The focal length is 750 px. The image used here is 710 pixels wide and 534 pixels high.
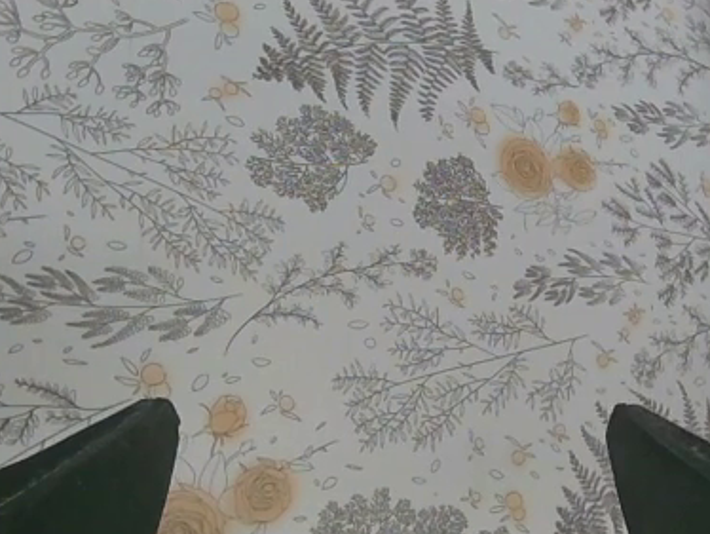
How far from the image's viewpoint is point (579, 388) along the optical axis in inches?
17.03

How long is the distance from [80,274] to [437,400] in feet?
0.612

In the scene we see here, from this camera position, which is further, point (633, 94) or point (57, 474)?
point (633, 94)

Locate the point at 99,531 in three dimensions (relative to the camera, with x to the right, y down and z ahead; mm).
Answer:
(-39, 41, 113)

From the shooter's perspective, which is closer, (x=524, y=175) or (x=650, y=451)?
(x=650, y=451)

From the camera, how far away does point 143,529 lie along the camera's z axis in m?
0.132

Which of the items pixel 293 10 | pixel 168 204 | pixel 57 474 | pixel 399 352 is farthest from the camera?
pixel 293 10

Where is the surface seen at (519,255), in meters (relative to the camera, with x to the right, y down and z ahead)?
(0.098, -0.006, 0.440)

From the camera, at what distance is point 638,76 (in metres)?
0.523

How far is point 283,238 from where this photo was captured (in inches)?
15.01

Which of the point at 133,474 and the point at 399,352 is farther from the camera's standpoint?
the point at 399,352

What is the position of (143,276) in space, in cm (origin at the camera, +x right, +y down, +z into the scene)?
(-9.7, 0.5, 34.8)

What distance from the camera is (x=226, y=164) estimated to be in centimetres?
38.0

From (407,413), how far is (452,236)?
10.5 cm

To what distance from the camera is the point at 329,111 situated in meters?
0.412

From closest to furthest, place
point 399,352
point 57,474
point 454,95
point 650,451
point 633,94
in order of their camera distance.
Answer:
point 57,474
point 650,451
point 399,352
point 454,95
point 633,94

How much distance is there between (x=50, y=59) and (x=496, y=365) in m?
0.272

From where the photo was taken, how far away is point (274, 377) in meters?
0.360

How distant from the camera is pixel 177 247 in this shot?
0.358 metres

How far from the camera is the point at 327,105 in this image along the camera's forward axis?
16.26 inches

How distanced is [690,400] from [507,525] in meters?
0.164

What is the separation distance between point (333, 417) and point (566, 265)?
18.1 centimetres

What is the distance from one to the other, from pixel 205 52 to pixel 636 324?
0.989ft
